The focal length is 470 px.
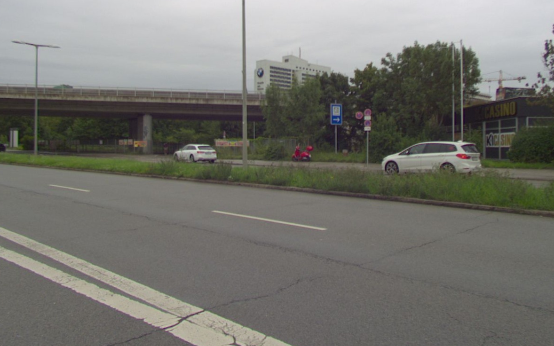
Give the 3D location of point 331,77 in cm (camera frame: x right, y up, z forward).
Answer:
(504, 864, 4315)

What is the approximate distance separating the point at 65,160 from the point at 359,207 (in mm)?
23005

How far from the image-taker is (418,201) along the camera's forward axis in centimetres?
1056

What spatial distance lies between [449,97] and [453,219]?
2791cm

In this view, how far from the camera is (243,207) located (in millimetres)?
10462

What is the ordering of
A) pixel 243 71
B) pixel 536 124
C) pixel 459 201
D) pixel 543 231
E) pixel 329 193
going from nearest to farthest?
1. pixel 543 231
2. pixel 459 201
3. pixel 329 193
4. pixel 243 71
5. pixel 536 124

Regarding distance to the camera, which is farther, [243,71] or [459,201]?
[243,71]

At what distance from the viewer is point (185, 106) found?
63.1 m

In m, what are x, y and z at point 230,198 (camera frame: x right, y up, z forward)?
(-1.21, -0.63, 12.15)

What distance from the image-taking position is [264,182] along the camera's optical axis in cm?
1424

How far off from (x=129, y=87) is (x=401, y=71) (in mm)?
35789

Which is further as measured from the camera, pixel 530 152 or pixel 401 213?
pixel 530 152

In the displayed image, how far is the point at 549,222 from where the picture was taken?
8534mm

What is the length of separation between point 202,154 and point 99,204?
2387cm

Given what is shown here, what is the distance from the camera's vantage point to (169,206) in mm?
10670

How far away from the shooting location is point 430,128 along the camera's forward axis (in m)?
35.0

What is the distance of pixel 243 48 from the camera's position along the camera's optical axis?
16787mm

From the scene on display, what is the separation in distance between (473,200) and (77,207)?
8.64 meters

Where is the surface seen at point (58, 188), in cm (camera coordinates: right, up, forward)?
(-685, -47, 1464)

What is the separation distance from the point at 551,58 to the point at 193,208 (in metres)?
24.0

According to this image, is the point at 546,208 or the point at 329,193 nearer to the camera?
the point at 546,208

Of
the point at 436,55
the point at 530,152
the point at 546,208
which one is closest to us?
the point at 546,208

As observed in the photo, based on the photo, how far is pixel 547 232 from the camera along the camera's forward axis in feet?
24.9
